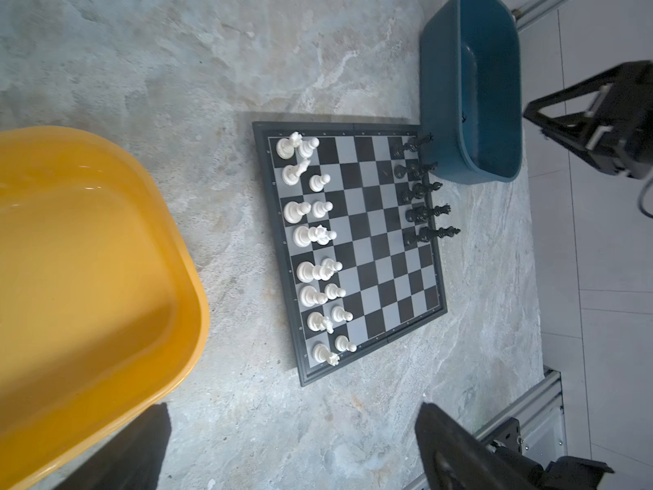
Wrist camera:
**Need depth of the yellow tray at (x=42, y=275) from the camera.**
About 17.1 centimetres

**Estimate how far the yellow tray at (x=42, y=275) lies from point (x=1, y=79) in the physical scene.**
About 13.2 centimetres

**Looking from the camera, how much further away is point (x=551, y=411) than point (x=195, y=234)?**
About 40.2 centimetres

